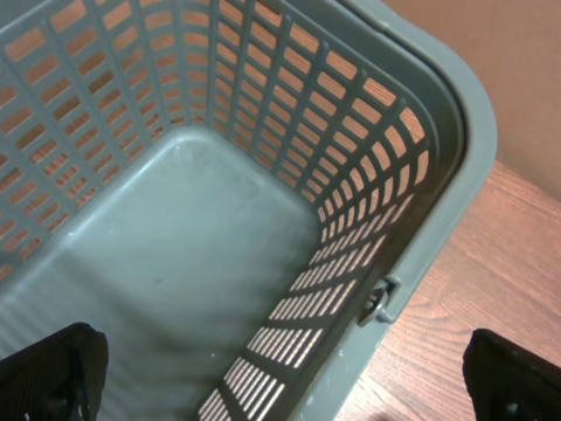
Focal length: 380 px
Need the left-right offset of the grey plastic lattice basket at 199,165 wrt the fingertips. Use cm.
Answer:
It comes to 10.1 cm left.
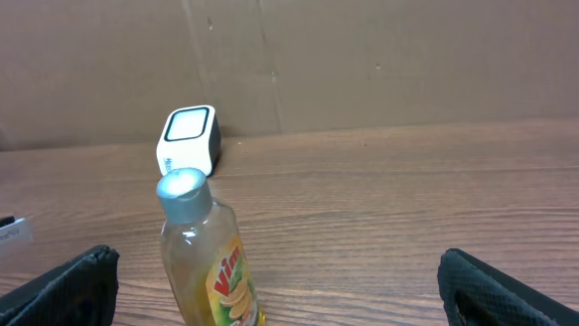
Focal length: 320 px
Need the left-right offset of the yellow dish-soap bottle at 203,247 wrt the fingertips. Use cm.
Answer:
It comes to 5.5 cm left.
